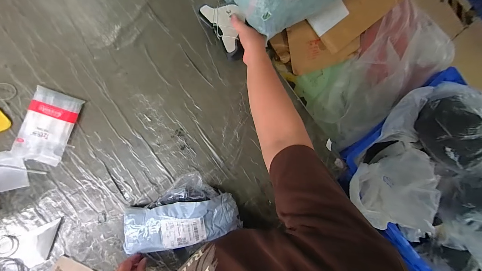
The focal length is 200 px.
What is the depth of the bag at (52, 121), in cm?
51.2
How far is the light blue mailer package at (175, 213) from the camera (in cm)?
52.1
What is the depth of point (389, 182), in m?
0.459
